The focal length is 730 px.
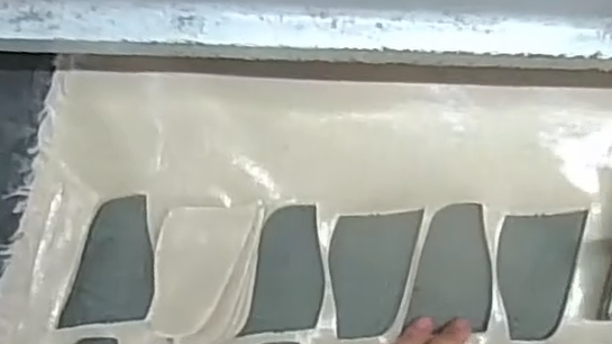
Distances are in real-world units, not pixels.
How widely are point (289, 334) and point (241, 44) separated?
0.664 ft

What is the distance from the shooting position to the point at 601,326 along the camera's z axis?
0.500m

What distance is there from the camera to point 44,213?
0.533 m

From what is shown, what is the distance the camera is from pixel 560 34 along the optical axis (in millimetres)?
445

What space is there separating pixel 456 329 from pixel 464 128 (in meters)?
0.142

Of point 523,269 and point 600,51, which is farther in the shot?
point 523,269

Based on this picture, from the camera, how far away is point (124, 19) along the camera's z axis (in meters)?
0.459

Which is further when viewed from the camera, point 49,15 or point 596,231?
point 596,231

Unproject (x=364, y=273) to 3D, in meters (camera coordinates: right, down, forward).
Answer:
(0.042, 0.072, 0.526)

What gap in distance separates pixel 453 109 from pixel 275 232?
157 millimetres

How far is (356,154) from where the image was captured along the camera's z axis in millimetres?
533

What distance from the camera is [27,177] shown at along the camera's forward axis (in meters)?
0.545

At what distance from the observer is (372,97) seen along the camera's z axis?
54.0cm

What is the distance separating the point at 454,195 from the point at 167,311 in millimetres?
216

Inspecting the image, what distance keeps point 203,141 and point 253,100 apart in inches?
1.85

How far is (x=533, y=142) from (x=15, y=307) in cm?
38.4

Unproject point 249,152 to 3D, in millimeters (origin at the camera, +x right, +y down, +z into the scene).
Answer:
(-41, -15, 541)

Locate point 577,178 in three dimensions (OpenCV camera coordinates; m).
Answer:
(0.197, 0.004, 0.525)

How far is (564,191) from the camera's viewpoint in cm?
52.4

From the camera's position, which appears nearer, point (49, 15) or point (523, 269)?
point (49, 15)

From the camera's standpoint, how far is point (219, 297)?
1.646 ft
